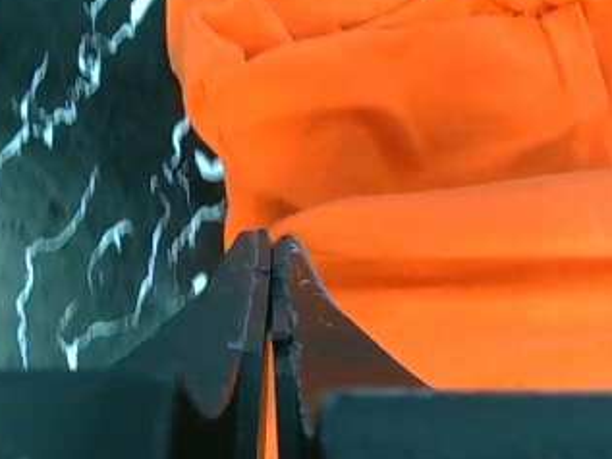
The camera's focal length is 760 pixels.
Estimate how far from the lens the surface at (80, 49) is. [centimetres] About 29 cm.
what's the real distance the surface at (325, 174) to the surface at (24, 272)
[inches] Somewhere around 5 in.
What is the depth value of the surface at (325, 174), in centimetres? The surface at (325, 174) sits about 29 cm away.
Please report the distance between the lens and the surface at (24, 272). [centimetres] Roughly 29 cm from the viewpoint.
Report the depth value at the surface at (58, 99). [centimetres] It's roughly 29 cm from the lens.
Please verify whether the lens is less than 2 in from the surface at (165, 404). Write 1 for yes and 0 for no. 1
